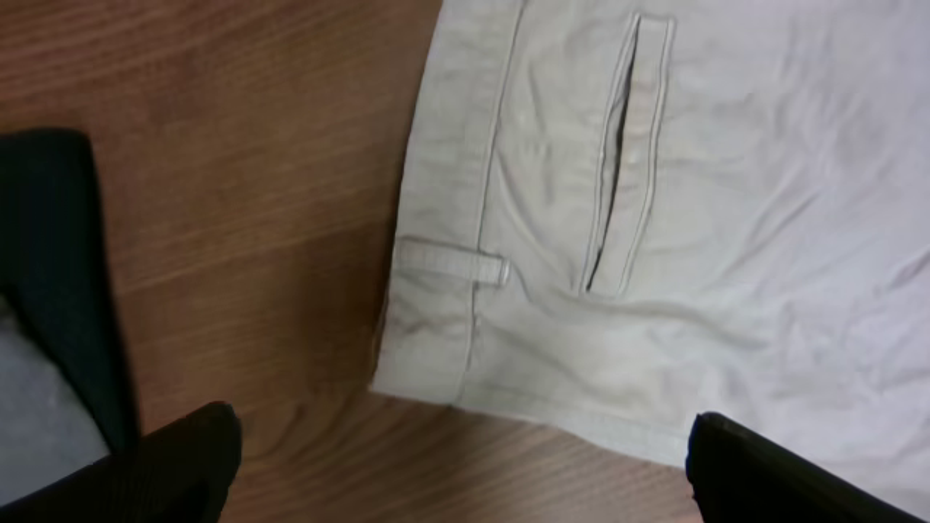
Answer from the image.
### Lateral offset direction of the black garment near <53, 262> relative to the TCP: left or right? Use a full sentence.
The black garment near <53, 262> lies to the gripper's left.

### Determine the axial distance between the fingertips and the black garment near <53, 262>. Answer in cm. Use a full sentence.
In the pointing direction, the distance still to close between the jaws and the black garment near <53, 262> is 15.1 cm.

